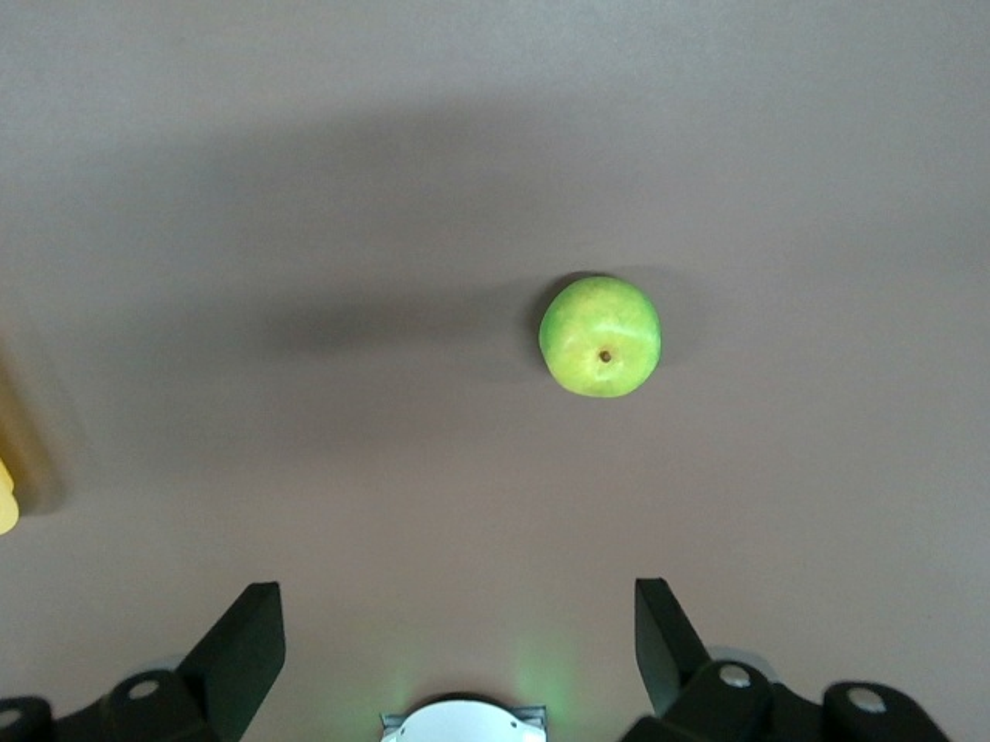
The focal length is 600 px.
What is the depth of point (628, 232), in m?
0.417
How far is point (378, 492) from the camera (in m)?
0.524
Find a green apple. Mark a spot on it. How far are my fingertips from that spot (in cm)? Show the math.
Where the fingertips would meet: at (459, 591), depth ≈ 16.4 cm
Green apple: at (599, 328), depth ≈ 38.3 cm
Forward = object depth - fingertip depth = 38.3 - 16.4 = 21.9 cm
Right of the fingertips ≈ 7.5 cm
Down from the fingertips ≈ -8.8 cm
Distance = √(forward² + right² + down²) = √(21.9² + 7.5² + (-8.8)²) = 24.8 cm
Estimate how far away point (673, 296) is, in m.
0.438
